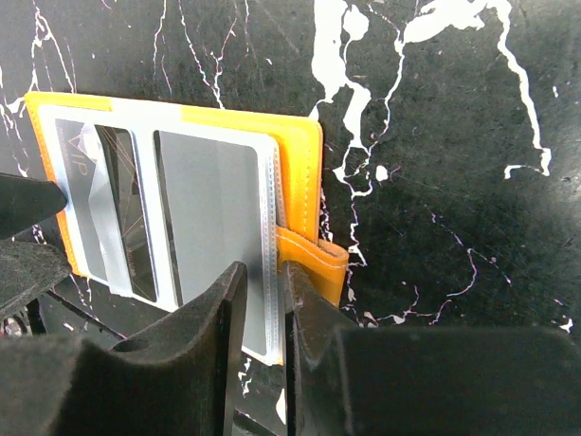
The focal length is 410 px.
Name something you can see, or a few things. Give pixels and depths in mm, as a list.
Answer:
- grey card (212,200): 156 mm
- orange card holder (301,172): 136 mm

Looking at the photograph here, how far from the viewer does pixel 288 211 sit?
145 mm

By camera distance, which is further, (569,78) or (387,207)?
(387,207)

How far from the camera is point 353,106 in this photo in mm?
124

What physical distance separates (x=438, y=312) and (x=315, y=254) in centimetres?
4.4

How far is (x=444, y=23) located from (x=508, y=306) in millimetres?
81

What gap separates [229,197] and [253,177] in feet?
0.05

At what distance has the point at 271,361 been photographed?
0.17 meters

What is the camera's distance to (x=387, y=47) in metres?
0.11

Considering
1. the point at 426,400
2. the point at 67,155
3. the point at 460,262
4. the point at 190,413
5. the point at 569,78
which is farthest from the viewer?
the point at 67,155

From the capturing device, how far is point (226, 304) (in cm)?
11.0

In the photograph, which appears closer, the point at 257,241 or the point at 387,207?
the point at 387,207

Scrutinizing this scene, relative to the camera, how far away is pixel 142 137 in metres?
0.16

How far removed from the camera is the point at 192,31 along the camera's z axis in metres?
0.14

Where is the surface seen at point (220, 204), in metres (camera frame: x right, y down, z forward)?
(-0.026, -0.005, 0.155)

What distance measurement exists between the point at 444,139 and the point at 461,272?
1.59 inches

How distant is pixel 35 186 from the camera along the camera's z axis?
200 mm

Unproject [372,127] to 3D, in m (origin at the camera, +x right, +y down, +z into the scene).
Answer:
(0.024, -0.027, 0.123)
